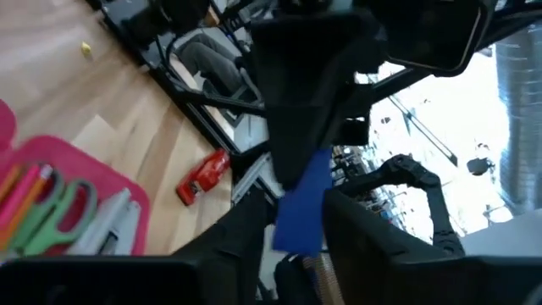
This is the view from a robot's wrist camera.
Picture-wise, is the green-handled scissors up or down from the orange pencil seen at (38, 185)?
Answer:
down
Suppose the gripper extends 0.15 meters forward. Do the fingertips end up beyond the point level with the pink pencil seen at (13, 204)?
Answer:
yes
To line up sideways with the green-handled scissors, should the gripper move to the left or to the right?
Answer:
left
